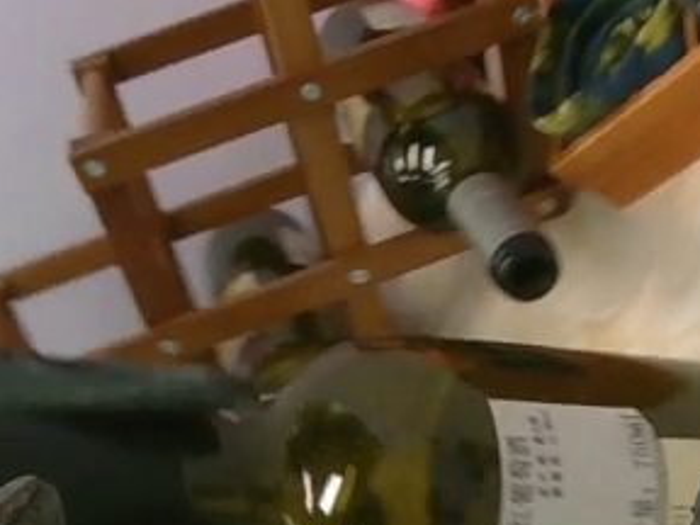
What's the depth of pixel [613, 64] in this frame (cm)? 49.9 centimetres
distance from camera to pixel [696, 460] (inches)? 9.4 inches
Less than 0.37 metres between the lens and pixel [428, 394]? yes
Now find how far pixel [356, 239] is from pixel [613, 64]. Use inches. 6.1 inches
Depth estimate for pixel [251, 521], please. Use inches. 8.2 inches
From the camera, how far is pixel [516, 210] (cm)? 44.3 centimetres
